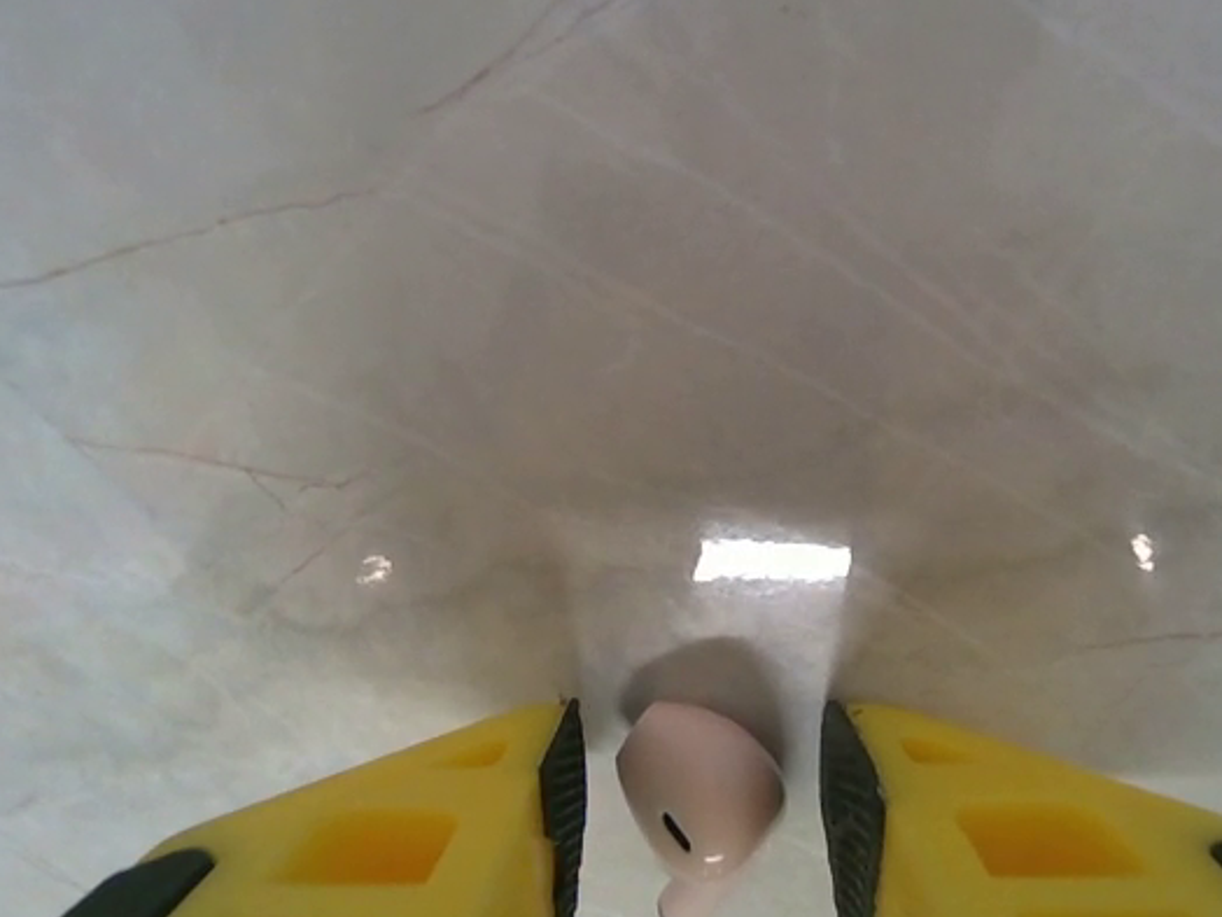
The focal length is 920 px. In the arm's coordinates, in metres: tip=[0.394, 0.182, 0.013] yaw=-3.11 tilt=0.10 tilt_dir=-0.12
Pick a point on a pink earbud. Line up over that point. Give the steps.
Pink earbud: at (703, 787)
Spot straight below the gripper: (703, 750)
Gap right in the picture ≈ 0.000 m
Gap up in the picture ≈ 0.001 m
Picture right, in the arm's axes = (cos(yaw), sin(yaw)) = (cos(-3.11), sin(-3.11)) = (-1.000, -0.032)
Picture up, in the arm's axes = (-sin(yaw), cos(yaw)) = (0.032, -1.000)
Move = gap right · picture right + gap up · picture up = 0.000 · (-1.000, -0.032) + 0.001 · (0.032, -1.000) = (0.000, -0.001) m
Target = tip + move = (0.394, 0.182) + (0.000, -0.001) = (0.394, 0.181) m
Distance to move = √(0.000² + (-0.001)²) = 0.001 m
Lined up before the move (within 0.02 m)? 0.001 < 0.02, so yes
